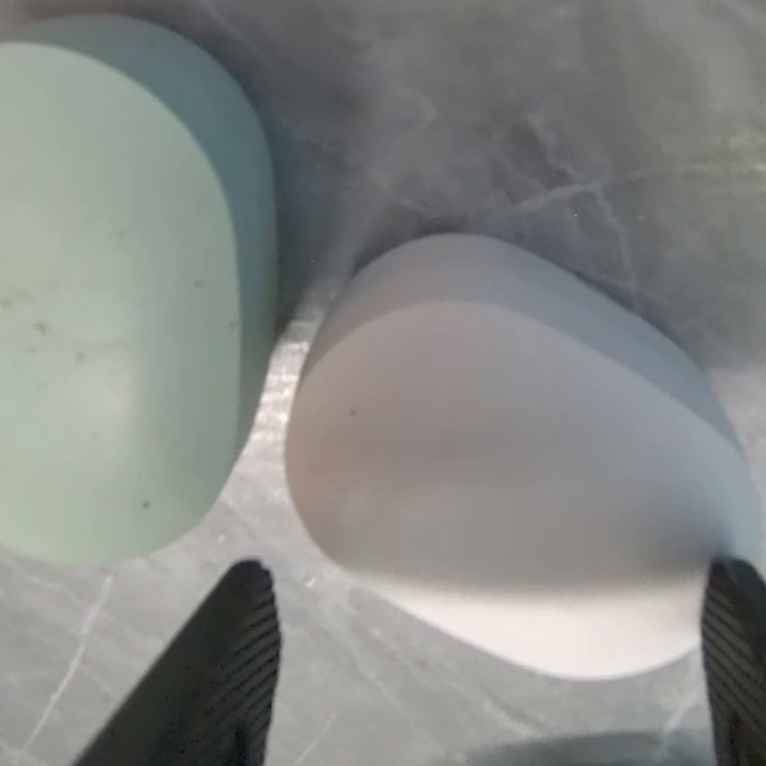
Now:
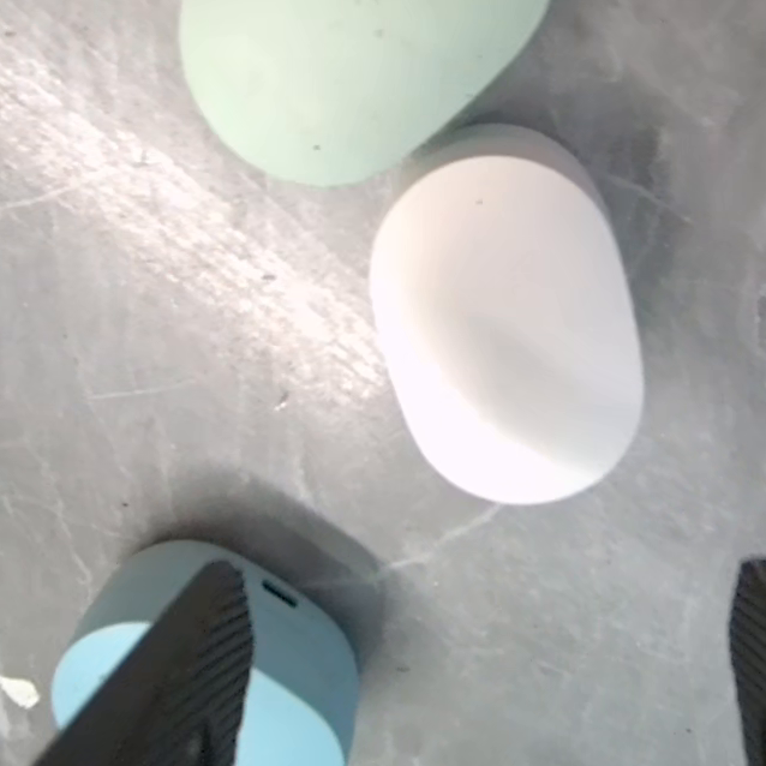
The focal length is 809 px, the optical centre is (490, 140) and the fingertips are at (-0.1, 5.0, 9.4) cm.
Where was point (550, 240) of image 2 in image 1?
[452, 382]
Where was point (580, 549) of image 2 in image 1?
out of view
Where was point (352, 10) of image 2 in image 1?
[36, 360]
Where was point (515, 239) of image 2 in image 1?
[413, 418]
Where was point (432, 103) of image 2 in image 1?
[201, 368]
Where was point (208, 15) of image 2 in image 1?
out of view
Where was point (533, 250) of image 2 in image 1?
[441, 411]
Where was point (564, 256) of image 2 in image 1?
[480, 384]
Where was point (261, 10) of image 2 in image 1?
out of view
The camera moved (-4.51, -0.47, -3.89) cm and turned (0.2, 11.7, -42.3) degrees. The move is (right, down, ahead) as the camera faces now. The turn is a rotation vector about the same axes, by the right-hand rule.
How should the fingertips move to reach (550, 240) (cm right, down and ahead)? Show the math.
In image 1: (452, 382)
Lens distortion: small
Corrected for the turn = (452, 382) rotated by (-0.2, -11.7, 42.3) degrees = (132, 244)
Shift in x = 132 - 550 = -418 px
Pixels from centre = 132 - 490 = -358 px
Depth = (focal length * move right - pixels from centre * move ahead) / shift = (809 * (-4.51) - (-358) * (-3.89)) / (-418) = (-3648.59 - 1392.62) / (-418) = -5041.21 / (-418) = 12.1 cm
Right of the camera = (x - centre x) * depth / focal length = (550 - 490) * 12.1 / 809 = 0.9 cm
Down from the camera = (y - centre y) * depth / focal length = (240 - 140) * 12.1 / 809 = 1.5 cm
Offset = (right, down, depth) - fingertips = (0.9, 1.5, 12.1) - (-0.1, 5.0, 9.4) = (1.0, -3.5, 2.7) cm
Between the fingers? no
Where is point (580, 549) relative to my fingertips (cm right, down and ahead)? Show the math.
In image 1: out of view, so can't triangulate
Depth by eye ≈ 16.9 cm
Right of the camera ≈ 1.9 cm
Down from the camera ≈ 8.0 cm
Offset = (right, down, depth) - fingertips = (1.9, 8.0, 16.9) - (-0.1, 5.0, 9.4) = (2.0, 3.0, 7.5) cm
Between the fingers? no
